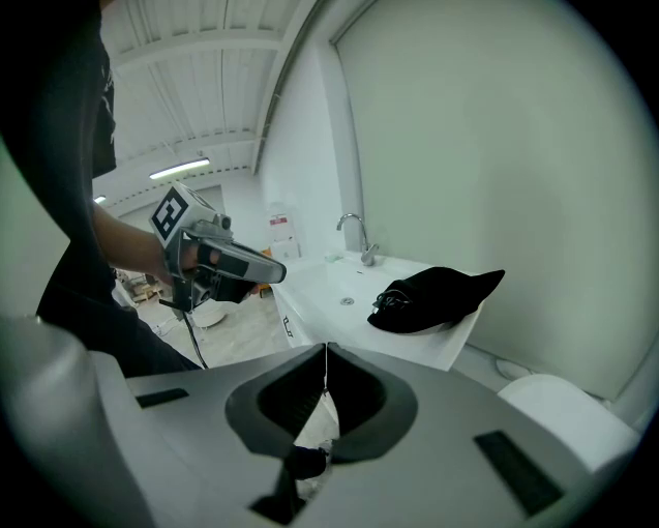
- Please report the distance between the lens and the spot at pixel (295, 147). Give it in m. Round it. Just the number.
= 1.26
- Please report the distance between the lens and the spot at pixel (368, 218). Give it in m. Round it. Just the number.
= 0.95
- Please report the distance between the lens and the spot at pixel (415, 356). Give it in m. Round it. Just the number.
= 0.25
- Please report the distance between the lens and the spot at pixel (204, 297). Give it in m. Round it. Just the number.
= 0.17
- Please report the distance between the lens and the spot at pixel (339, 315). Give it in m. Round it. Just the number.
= 0.63
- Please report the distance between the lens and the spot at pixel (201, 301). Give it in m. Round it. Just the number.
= 0.17
